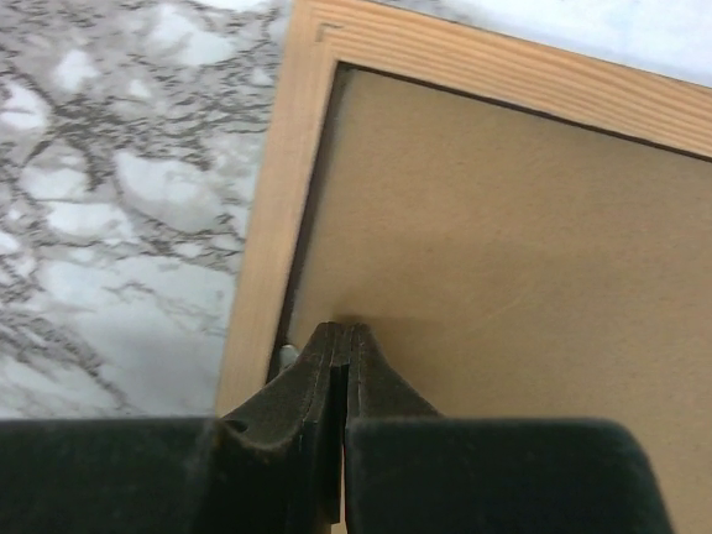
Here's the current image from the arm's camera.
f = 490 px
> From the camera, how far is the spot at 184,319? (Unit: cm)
17.5 cm
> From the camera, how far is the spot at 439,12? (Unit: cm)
13.8 cm
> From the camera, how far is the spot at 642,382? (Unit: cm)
15.0 cm
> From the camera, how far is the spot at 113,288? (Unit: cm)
17.7 cm
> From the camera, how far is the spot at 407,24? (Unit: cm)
13.1 cm
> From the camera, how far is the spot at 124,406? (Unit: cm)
18.8 cm
